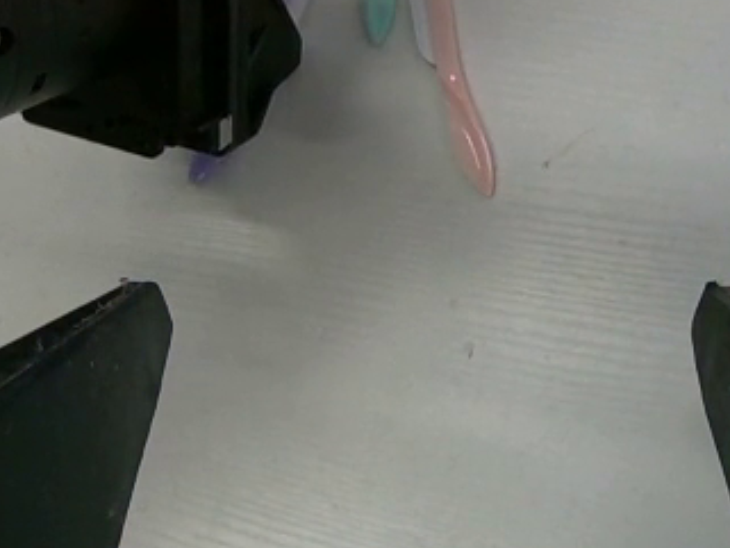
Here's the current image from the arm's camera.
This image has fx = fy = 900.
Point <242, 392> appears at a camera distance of 0.32m.
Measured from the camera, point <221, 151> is 0.26m away.
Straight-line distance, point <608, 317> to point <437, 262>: 0.06m.
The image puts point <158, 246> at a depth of 0.34m.
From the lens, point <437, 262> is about 0.30m away.
